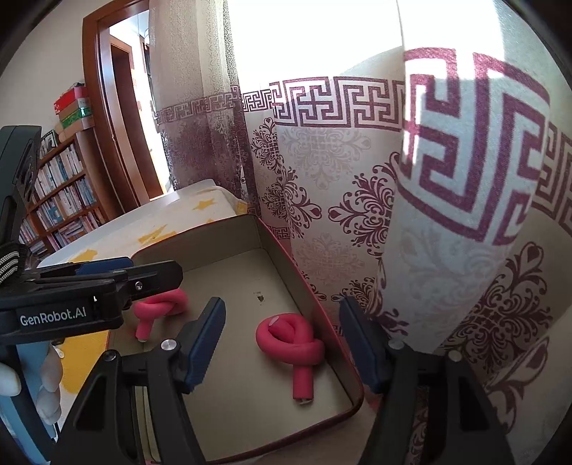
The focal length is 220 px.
Prompt: I'd like the distance from the camera to the spot at (x=375, y=366). Report lengths in inches.
Response: 2.2 inches.

Prompt: What's the camera depth reading for the spot at (x=192, y=73)? Report lengths in inches.
Response: 16.6 inches.

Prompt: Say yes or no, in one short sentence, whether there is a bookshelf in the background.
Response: Yes, there is a bookshelf in the background.

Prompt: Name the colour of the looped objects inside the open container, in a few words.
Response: Pinkish red.

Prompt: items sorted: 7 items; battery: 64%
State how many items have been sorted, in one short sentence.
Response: 7 items have been sorted.

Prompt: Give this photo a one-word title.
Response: Gripper

